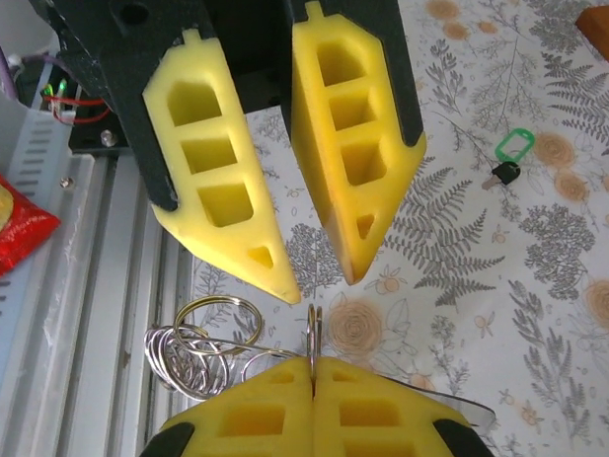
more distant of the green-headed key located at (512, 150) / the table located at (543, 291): the green-headed key
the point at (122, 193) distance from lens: 31.4 cm
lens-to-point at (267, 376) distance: 8.0 cm
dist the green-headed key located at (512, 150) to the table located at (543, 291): 13.3 cm
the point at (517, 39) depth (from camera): 42.1 cm
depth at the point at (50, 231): 28.9 cm
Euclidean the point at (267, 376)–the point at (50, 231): 27.9 cm
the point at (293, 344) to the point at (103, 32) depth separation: 17.3 cm
